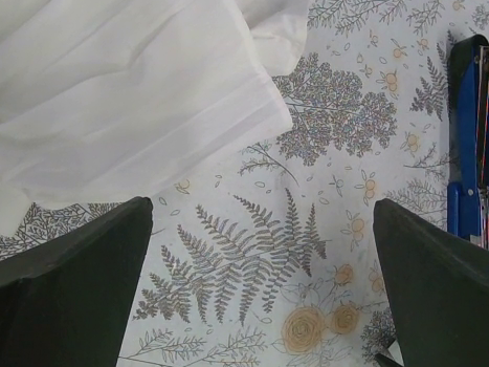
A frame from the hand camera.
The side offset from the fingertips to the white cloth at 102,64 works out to 10 centimeters left.
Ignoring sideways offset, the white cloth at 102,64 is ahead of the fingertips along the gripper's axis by 11 centimeters.
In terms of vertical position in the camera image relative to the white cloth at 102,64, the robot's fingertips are further down.
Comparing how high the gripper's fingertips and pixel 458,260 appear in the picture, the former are higher.
